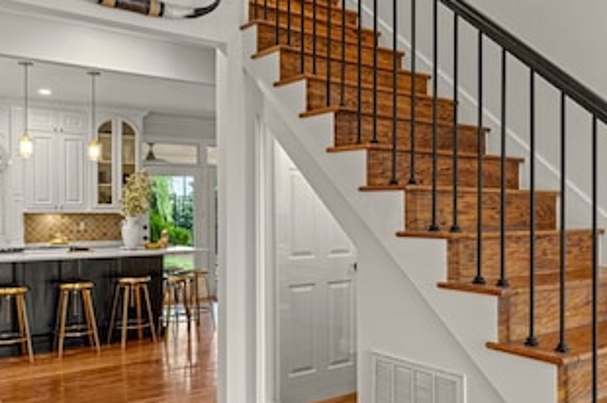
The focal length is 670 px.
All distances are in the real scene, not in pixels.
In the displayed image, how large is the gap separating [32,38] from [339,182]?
115 inches

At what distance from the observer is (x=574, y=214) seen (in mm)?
3353

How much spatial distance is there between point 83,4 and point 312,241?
1.68 metres

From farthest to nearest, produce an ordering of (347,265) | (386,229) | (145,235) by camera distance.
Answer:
(145,235) → (347,265) → (386,229)

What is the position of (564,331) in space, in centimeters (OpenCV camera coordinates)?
(96, 48, 236)

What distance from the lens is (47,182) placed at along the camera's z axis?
896 cm

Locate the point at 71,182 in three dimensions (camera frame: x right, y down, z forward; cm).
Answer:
(-296, -23, 912)

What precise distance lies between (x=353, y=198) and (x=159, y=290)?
15.4 ft

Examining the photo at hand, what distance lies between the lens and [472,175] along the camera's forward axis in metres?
3.41

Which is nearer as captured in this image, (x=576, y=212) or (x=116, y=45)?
(x=576, y=212)

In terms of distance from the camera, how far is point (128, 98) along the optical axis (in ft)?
28.8

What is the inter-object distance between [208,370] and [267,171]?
2.33 metres

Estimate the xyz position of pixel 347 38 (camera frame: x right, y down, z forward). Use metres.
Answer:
(0.29, -1.03, 4.24)

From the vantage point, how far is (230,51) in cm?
403

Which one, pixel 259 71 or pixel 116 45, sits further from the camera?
pixel 116 45

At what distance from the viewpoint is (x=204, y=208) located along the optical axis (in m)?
10.4

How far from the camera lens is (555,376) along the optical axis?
2.18 metres

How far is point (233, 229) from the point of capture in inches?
160

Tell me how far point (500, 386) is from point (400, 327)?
25.9 inches

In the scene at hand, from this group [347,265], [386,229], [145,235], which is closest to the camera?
[386,229]

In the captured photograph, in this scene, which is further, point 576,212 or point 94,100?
point 94,100

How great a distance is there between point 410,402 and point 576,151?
1508 mm

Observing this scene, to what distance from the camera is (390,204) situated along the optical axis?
291 cm
